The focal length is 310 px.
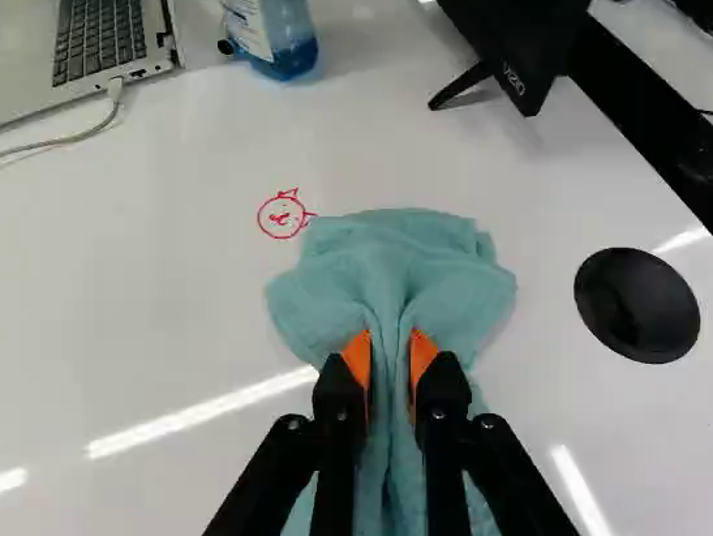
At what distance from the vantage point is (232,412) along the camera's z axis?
205 millimetres

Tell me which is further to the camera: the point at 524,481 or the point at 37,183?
the point at 37,183

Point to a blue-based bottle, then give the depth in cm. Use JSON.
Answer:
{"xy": [266, 20], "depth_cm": 29.6}

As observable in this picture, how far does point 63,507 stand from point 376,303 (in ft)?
0.752

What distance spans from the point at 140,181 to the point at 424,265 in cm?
26.7

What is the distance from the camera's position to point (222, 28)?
1.313ft

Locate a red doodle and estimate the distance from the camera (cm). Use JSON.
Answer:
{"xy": [284, 214], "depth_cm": 27.3}

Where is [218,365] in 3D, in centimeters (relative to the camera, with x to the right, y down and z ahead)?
(-9.4, 6.8, 22.0)

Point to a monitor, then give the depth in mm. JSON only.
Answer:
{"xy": [511, 9], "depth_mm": 224}

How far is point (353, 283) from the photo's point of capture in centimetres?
20.4

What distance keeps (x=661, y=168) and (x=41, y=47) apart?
68.0 cm

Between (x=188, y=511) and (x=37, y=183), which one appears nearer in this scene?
(x=188, y=511)

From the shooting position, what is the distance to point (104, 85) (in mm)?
354

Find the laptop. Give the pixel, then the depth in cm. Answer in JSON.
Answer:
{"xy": [89, 24], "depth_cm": 40.6}

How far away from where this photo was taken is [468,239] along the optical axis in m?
0.237

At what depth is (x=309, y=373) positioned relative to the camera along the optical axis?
0.211 meters

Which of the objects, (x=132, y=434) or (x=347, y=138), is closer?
(x=132, y=434)

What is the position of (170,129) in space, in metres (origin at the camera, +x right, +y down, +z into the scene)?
(-0.179, -0.133, 0.329)

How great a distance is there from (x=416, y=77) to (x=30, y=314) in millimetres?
399

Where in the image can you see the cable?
[55, 142]

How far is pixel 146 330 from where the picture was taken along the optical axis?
0.238m

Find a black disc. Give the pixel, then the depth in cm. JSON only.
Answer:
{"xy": [635, 304], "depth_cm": 20.6}

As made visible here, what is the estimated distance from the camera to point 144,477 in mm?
193
